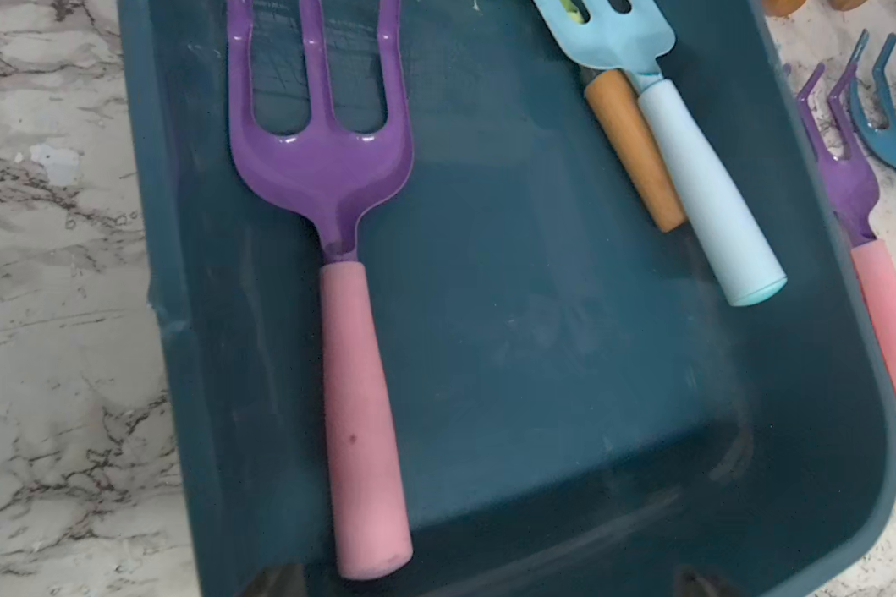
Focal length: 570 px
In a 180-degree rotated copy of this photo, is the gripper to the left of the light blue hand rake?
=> no
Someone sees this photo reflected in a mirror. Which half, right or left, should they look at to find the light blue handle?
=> left
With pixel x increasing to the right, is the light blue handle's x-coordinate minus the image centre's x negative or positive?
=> positive
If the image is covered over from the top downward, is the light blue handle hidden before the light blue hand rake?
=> no
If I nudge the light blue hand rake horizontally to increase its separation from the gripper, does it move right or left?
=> right
